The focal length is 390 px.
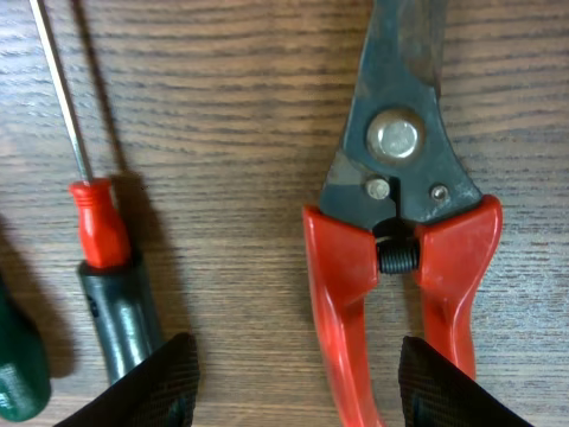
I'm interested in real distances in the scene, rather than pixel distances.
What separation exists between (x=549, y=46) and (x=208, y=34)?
86mm

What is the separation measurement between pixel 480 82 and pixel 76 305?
0.466 feet

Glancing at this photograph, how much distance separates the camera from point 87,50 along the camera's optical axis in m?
0.101

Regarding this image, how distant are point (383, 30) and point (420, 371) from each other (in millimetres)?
69

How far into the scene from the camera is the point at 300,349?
0.133 meters

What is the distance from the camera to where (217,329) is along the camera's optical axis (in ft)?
0.433

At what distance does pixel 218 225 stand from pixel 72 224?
1.80 inches

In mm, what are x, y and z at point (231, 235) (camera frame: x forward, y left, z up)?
(118, 16, -7)

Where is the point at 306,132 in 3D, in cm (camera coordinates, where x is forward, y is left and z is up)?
(10.5, -0.6, 2.2)

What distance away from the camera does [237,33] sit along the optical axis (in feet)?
0.317

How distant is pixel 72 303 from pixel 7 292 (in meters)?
0.021

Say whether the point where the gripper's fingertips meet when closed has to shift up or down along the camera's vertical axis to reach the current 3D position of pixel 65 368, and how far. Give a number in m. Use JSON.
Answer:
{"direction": "down", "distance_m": 0.022}

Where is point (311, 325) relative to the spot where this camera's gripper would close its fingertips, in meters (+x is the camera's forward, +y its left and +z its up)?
(0.034, -0.006, -0.003)

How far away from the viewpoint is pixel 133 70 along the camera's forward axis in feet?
0.335

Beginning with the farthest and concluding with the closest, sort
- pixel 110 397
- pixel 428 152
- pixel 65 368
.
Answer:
pixel 65 368, pixel 428 152, pixel 110 397

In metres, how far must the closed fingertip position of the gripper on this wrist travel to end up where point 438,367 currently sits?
0.035

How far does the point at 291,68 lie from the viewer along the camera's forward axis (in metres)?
0.099

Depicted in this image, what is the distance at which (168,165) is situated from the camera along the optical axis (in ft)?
0.365

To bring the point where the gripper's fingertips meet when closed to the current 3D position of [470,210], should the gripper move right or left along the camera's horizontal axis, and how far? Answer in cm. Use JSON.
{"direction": "right", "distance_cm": 4.4}

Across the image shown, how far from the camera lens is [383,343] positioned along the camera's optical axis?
13.0cm

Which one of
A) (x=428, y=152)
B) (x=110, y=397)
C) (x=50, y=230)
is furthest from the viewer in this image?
(x=50, y=230)

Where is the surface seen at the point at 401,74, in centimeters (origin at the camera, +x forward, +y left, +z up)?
(7.9, -2.4, 2.9)

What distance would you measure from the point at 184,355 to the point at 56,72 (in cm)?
7.9

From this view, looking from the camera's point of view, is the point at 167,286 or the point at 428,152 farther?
the point at 167,286

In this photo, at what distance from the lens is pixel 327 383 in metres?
0.138

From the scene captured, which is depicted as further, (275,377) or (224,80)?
(275,377)

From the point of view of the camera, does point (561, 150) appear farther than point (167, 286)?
No
